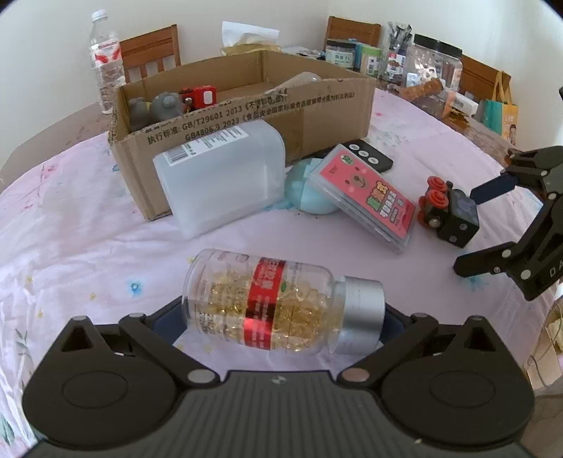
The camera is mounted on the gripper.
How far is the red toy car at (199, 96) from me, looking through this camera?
295 millimeters, roughly.
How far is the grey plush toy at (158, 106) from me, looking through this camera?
253 millimeters, roughly.
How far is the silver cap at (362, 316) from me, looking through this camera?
106 millimeters, roughly.
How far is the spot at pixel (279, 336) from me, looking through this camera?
109 millimeters, roughly.
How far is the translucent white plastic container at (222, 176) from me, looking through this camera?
157 millimeters, roughly.
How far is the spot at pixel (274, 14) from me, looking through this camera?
1053 millimeters, roughly.
